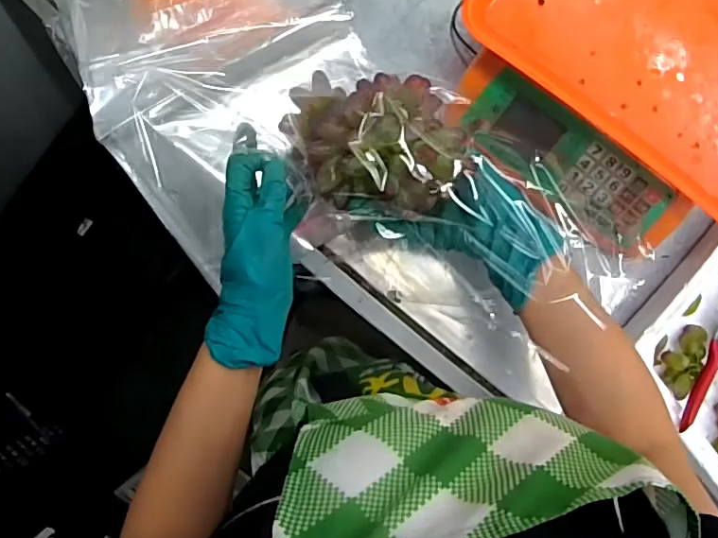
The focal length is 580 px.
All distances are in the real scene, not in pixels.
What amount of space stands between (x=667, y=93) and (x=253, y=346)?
37.8 centimetres

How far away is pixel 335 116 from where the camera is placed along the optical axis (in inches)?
15.90

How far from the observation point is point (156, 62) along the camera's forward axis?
0.498 m

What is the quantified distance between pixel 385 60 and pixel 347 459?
395 millimetres

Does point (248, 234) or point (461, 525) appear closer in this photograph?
point (461, 525)

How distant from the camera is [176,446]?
0.362m

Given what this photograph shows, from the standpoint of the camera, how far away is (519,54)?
15.96 inches

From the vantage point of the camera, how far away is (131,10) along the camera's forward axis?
20.85 inches

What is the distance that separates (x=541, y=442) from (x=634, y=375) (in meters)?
0.150

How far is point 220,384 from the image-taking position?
0.370 meters

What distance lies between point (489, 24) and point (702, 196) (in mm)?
224

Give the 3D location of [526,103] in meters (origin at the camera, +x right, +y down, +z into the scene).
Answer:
(0.140, -0.137, 0.457)

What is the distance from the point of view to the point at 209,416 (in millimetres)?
366

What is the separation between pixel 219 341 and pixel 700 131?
410mm

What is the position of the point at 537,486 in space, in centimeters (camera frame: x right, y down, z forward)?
(7.1, 8.9, 21.5)

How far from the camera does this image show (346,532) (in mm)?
207

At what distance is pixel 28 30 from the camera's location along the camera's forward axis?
76.4 cm

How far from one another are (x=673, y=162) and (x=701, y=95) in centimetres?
7.4

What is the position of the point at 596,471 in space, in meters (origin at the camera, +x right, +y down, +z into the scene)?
(0.101, 0.090, 0.226)
